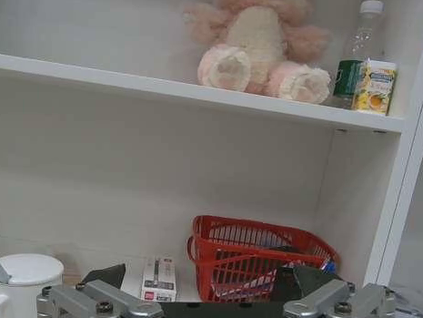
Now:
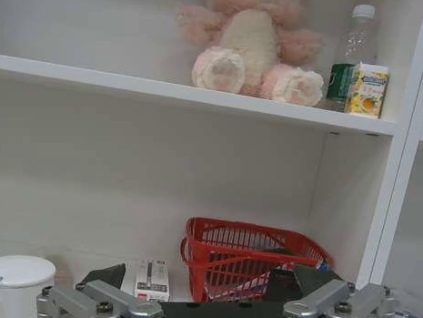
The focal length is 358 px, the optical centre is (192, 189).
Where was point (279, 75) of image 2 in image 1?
[286, 72]
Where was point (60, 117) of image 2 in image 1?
[67, 116]
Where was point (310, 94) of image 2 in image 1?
[317, 91]
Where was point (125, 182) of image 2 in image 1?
[132, 181]
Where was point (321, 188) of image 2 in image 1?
[328, 185]
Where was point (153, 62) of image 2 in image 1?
[159, 60]
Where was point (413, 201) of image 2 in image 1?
[422, 199]
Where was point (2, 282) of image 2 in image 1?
[11, 281]
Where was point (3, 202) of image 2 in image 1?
[11, 201]
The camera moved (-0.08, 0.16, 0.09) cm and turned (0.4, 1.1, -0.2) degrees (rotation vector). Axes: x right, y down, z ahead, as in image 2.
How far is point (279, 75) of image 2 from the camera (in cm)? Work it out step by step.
Same point in image 1: (286, 72)
Lens distortion: small
Without the rotation = (286, 72) rotated by (-0.4, -1.1, 0.2) degrees = (279, 76)
Shift in y = 76 − 75 = 1 px, too small to triangulate
Depth ≈ 52.9 cm
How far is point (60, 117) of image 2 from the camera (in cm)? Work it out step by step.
Same point in image 1: (67, 116)
Lens distortion: small
Without the rotation = (67, 116) rotated by (-0.4, -1.1, 0.2) degrees = (60, 118)
Shift in y = 118 − 117 = 1 px, too small to triangulate
Depth ≈ 70.7 cm
